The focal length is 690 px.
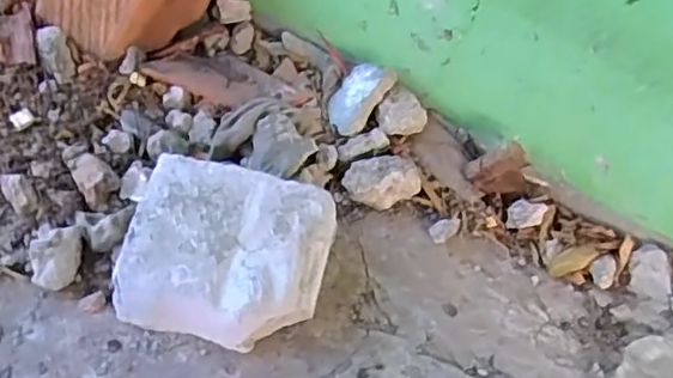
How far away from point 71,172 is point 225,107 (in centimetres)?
23.2

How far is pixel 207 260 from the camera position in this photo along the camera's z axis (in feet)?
2.561

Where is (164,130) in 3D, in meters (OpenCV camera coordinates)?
(-0.240, -0.081, 0.970)

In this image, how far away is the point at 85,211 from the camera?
904 millimetres

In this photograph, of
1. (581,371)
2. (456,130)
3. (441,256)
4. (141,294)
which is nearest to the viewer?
(141,294)

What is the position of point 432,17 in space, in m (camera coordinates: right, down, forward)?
(0.131, -0.233, 0.941)

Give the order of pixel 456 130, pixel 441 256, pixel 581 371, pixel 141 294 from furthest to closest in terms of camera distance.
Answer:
1. pixel 456 130
2. pixel 441 256
3. pixel 581 371
4. pixel 141 294

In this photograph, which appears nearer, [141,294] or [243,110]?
[141,294]

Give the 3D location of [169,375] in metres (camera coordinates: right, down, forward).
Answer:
(-0.192, 0.214, 0.799)

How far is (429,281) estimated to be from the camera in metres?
0.907

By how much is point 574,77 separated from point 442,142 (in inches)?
8.33

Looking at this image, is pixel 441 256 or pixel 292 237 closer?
pixel 292 237

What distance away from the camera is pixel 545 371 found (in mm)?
836

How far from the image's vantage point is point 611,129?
2.932ft

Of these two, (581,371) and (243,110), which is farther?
(243,110)

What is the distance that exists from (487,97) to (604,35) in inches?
7.70

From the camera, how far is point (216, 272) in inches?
30.49

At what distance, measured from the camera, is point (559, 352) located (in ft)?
2.818

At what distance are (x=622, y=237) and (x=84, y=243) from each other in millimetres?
720

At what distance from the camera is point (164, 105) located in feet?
3.310

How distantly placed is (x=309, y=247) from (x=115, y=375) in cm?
26.5

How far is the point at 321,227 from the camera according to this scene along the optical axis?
834 millimetres

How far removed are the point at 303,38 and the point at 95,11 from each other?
321 millimetres
